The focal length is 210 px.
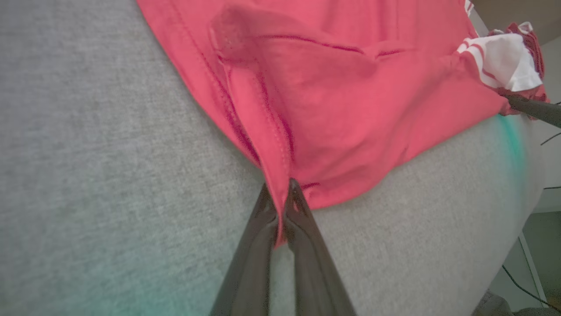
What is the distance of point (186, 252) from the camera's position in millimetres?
89

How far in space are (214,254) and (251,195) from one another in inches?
1.22

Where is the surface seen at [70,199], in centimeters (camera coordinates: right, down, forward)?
(-7.7, 1.1, 7.6)

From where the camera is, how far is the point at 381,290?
131 mm

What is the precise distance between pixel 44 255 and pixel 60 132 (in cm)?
4.5

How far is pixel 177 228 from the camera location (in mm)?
89

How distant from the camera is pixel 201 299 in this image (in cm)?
8.8

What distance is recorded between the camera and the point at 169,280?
0.277 ft

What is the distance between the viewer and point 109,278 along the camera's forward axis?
76 millimetres

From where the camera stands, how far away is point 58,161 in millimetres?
76

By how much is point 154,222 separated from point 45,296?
1.59 inches

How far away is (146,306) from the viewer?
79mm

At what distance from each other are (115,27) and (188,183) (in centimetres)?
8.1

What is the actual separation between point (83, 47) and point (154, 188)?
69mm

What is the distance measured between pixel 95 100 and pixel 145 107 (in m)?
0.018

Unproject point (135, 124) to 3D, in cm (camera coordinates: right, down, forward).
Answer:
(-6.1, -1.9, 9.0)

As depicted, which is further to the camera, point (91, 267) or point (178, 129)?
point (178, 129)

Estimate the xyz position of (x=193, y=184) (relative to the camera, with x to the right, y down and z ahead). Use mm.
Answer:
(-38, 7, 95)

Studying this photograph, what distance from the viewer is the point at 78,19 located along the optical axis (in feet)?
0.294
